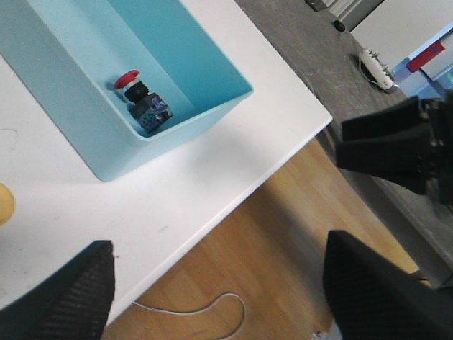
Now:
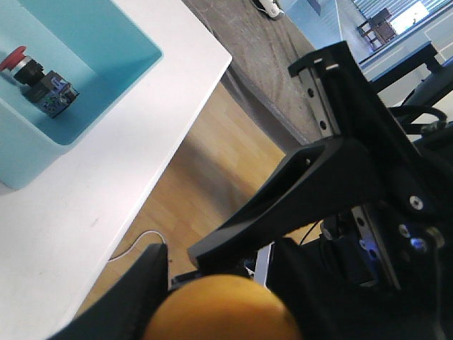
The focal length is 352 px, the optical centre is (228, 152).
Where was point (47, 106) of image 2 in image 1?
[145, 122]
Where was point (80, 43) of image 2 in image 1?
[187, 80]
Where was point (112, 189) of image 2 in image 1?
[186, 204]
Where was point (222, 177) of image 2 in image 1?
[318, 255]
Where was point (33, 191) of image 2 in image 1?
[117, 187]
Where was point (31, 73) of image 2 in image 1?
[137, 92]
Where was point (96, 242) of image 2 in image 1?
[159, 247]
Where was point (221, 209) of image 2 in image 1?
[313, 291]
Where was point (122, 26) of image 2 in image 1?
[222, 66]
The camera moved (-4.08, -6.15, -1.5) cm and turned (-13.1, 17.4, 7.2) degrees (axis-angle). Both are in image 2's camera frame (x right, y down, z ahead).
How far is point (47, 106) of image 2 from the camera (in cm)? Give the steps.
Match in image 1: (145, 122)
Lens distortion: small
Without the rotation = (145, 122) rotated by (13.1, -17.4, -7.2) degrees = (2, 48)
Parallax in y = 48 − 106 = -58 px
Pixels from centre = 48 − 152 = -104 px
Depth = (focal length × move down − pixels from centre × move ahead) ÷ parallax = (352 × (-6.15) − (-104) × (-1.5)) ÷ (-58) = (-2164.8 − 156) ÷ (-58) = -2320.8 ÷ (-58) = 40.0 cm
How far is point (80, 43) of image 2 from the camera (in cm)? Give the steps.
Match in image 1: (187, 80)
Lens distortion: small
Without the rotation = (187, 80) rotated by (13.1, -17.4, -7.2) degrees = (46, -7)
Parallax in y = -7 − 43 = -50 px
Pixels from centre = -7 − 152 = -159 px
Depth = (focal length × move down − pixels from centre × move ahead) ÷ parallax = (352 × (-6.15) − (-159) × (-1.5)) ÷ (-50) = (-2164.8 − 238.5) ÷ (-50) = -2403.3 ÷ (-50) = 48.1 cm
